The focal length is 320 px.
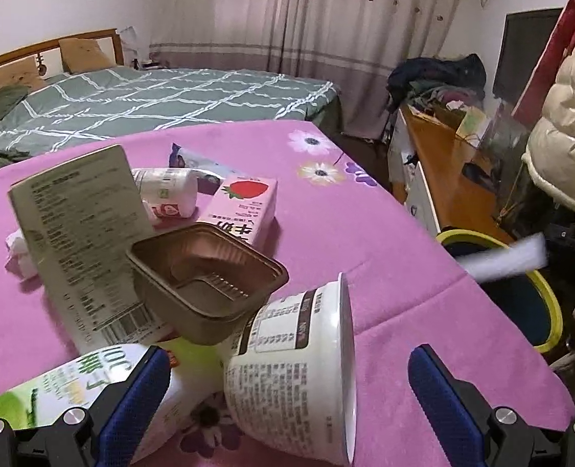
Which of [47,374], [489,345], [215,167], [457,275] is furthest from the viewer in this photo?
[215,167]

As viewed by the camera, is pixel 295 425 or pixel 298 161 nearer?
pixel 295 425

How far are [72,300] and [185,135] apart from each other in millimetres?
349

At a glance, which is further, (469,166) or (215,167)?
(469,166)

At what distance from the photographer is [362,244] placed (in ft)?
0.971

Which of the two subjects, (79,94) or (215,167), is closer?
(215,167)

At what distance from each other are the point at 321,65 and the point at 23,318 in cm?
305.3

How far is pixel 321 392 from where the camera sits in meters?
0.098

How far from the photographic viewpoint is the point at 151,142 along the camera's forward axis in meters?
0.408

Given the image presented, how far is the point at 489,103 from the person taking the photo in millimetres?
1732

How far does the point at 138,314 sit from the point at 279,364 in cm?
9.7

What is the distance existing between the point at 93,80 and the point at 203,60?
1.376 m

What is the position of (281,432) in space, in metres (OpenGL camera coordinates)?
(-0.002, -0.076, -0.104)

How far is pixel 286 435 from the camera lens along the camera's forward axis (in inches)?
4.06

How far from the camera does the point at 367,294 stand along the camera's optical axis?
0.798 ft

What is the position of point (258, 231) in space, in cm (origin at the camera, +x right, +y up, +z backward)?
(-2.1, 0.1, -23.2)

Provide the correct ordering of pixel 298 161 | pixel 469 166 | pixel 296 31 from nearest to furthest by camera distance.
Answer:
pixel 298 161 < pixel 469 166 < pixel 296 31

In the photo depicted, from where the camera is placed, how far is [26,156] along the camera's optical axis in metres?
0.883

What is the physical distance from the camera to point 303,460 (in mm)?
136

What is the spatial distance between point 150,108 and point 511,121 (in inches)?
71.22

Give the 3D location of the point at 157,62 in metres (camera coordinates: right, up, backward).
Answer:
(-1.423, 1.940, -2.914)

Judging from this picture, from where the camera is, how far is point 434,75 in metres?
1.916

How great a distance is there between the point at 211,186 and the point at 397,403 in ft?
0.910
